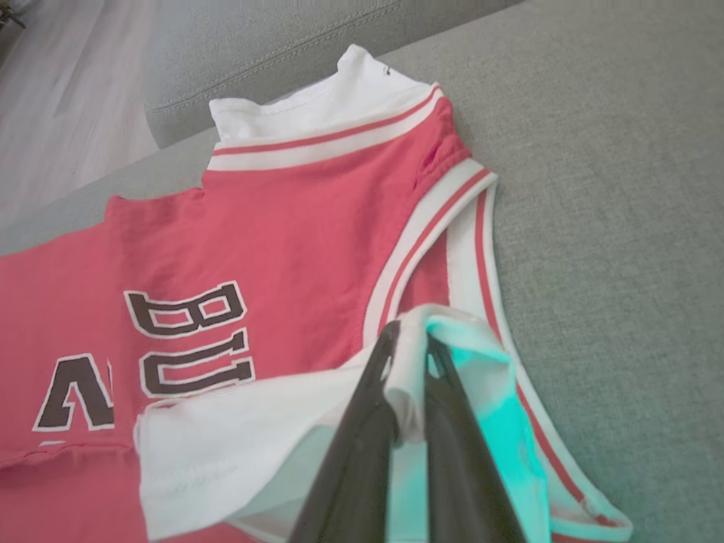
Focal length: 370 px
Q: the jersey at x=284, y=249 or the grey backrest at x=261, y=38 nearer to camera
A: the jersey
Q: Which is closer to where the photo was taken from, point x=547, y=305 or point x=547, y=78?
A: point x=547, y=305
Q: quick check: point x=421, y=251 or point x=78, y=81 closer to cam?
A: point x=421, y=251
